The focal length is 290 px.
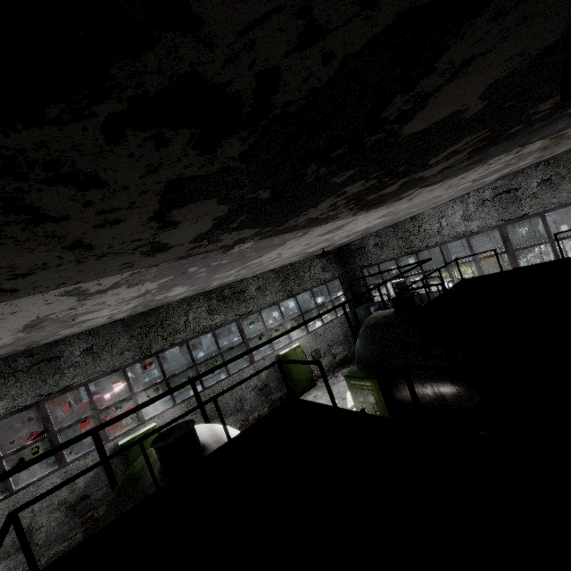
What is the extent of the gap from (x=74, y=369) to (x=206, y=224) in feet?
35.6

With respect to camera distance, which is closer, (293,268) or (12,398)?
(12,398)

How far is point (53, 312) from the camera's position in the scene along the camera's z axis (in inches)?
197

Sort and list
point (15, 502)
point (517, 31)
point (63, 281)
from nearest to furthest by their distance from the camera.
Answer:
point (517, 31), point (63, 281), point (15, 502)

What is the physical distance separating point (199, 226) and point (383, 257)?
15.8 metres

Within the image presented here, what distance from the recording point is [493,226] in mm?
12656

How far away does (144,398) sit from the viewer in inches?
644

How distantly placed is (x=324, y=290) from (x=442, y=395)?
18.4 m

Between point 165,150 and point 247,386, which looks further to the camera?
point 247,386

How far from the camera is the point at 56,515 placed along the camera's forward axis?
958 cm

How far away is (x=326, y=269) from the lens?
18.6 meters

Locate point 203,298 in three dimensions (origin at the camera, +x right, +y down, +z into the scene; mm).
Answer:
(-3936, 624, 13766)

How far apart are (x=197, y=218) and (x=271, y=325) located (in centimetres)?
3549

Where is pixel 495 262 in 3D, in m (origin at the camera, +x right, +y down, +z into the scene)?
(19.41, -2.10, 26.38)

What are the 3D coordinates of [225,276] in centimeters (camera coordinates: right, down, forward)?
(-210, -33, 998)

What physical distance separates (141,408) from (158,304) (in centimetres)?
597

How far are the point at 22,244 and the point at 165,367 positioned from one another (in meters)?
35.5

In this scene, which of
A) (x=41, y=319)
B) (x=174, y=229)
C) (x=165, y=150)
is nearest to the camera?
(x=165, y=150)

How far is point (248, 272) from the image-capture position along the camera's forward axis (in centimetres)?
1223

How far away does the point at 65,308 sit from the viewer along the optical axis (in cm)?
501

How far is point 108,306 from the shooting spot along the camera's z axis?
6.77m

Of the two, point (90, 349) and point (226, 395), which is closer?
point (90, 349)

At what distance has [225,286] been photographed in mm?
14492
